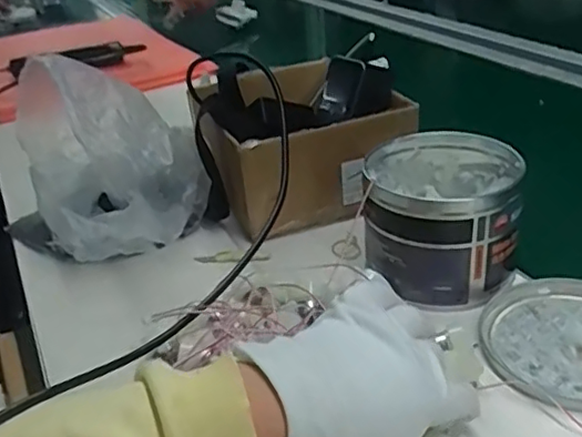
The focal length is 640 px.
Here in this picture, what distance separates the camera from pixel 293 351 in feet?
1.013

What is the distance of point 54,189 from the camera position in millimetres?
611

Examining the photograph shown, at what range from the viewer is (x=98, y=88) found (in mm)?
603

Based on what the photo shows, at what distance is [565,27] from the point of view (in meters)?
1.536

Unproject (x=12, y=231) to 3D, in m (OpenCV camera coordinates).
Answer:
(-0.286, 0.013, 0.657)

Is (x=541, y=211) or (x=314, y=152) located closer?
(x=314, y=152)

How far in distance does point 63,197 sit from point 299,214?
0.229 m

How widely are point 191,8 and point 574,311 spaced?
1.078 meters

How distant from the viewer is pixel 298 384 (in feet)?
0.951

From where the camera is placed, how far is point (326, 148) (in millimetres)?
600

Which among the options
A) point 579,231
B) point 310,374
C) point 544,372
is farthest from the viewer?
point 579,231

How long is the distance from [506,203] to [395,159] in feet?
0.418

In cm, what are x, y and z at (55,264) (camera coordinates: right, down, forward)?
(-23.2, 4.5, 63.0)

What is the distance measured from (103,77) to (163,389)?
0.412 meters

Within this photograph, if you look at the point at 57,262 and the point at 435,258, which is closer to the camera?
the point at 435,258

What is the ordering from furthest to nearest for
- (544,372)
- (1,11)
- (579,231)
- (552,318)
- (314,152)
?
1. (1,11)
2. (579,231)
3. (314,152)
4. (552,318)
5. (544,372)

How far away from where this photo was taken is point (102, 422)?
278mm

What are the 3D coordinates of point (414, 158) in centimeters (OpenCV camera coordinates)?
(11.2, -5.5, 58.0)

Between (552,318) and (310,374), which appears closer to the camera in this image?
(310,374)

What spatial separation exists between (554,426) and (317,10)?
4.826 ft

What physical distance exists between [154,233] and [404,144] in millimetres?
237

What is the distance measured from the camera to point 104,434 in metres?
0.273

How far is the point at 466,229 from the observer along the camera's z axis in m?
0.478
